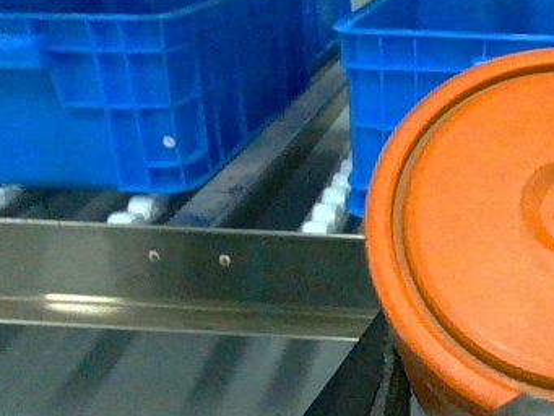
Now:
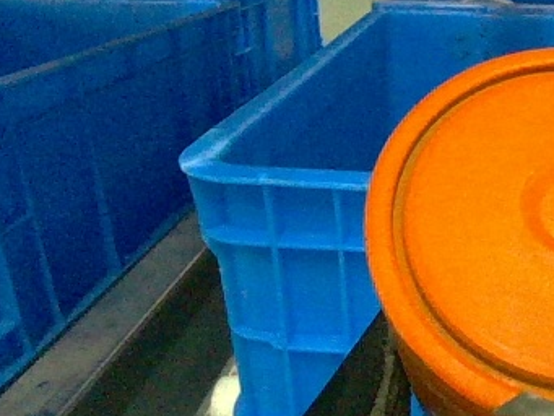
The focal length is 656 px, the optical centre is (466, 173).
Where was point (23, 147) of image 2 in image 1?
[209, 45]
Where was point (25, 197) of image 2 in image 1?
[209, 76]
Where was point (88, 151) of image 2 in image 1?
[234, 57]
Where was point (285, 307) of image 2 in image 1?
[384, 106]
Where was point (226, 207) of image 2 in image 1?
[356, 49]
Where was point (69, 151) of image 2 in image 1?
[226, 55]
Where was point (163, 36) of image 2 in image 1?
out of view
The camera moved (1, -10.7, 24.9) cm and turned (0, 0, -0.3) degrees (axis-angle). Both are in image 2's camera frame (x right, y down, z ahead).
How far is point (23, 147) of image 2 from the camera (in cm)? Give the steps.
In image 1: (209, 45)
Lens distortion: small
With the camera's turn undone = (209, 45) rotated by (0, 0, 0.3) degrees = (210, 44)
Parallax in x = 210 − 23 = 187 px
Pixels from centre = 210 − 466 = -256 px
Depth = (focal length × move right − pixels from centre × move ahead) ÷ parallax = (656 × 1 − (-256) × 24.9) ÷ 187 = (656 − (-6374.4)) ÷ 187 = 7030.4 ÷ 187 = 37.6 cm
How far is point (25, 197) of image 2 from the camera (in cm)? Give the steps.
In image 1: (209, 76)
Lens distortion: small
With the camera's turn undone = (209, 76) rotated by (0, 0, 0.3) degrees = (210, 75)
Parallax in x = 210 − 25 = 185 px
Pixels from centre = 210 − 466 = -256 px
Depth = (focal length × move right − pixels from centre × move ahead) ÷ parallax = (656 × 1 − (-256) × 24.9) ÷ 185 = (656 − (-6374.4)) ÷ 185 = 7030.4 ÷ 185 = 38.0 cm
